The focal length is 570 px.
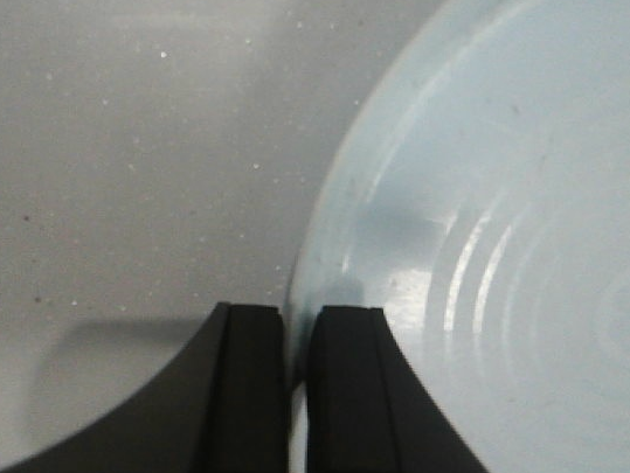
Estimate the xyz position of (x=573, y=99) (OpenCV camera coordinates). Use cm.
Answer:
(5.2, -2.8, 11.8)

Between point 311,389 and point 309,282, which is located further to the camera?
point 309,282

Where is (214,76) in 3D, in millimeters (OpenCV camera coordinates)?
(-19, -31, 108)

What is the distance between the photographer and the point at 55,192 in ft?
0.36

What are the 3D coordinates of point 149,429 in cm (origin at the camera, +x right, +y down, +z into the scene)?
(-2.1, 2.4, 7.4)

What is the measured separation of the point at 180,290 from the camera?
12.0 centimetres

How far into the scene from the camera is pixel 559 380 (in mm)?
137

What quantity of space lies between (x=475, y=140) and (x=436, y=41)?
0.070 feet

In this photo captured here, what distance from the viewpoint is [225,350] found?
0.10m

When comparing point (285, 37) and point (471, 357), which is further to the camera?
point (471, 357)

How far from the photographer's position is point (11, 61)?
0.10m

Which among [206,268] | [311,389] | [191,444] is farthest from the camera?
[206,268]

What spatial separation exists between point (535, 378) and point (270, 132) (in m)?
0.08

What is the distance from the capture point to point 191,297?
120 mm

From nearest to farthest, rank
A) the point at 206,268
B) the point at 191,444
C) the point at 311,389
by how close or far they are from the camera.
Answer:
the point at 191,444
the point at 311,389
the point at 206,268

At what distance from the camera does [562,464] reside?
0.476ft

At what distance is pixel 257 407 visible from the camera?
83mm

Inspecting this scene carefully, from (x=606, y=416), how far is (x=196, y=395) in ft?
0.35

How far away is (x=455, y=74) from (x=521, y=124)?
0.02m

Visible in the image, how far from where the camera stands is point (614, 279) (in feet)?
0.43

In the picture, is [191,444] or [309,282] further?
[309,282]

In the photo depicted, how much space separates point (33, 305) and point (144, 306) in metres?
0.02

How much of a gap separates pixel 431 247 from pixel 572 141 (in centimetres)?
3.6
